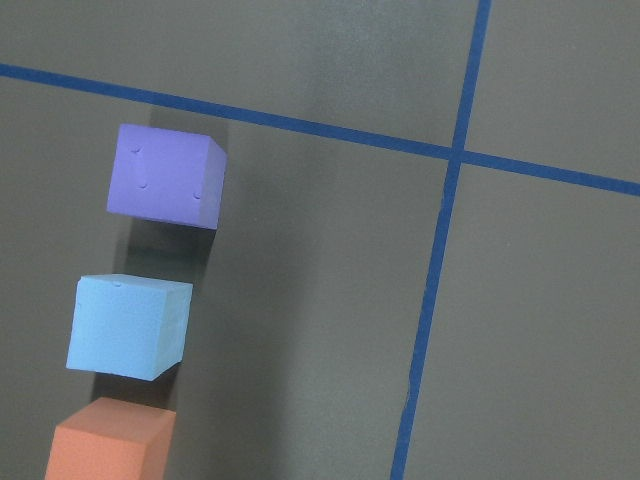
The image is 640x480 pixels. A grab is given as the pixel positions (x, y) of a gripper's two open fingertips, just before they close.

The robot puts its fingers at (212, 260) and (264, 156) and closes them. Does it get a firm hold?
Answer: No

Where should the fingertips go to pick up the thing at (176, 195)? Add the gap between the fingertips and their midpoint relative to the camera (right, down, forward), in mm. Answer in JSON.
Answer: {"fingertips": [[164, 241], [182, 120]], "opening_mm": 89, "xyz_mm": [-108, -42, 338]}

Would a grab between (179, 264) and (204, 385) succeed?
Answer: No

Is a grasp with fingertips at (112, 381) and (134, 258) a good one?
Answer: Yes

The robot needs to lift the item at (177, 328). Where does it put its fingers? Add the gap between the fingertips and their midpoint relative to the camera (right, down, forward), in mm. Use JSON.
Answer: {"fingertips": [[72, 315], [193, 337]], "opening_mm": 87, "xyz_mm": [-132, 62, 324]}

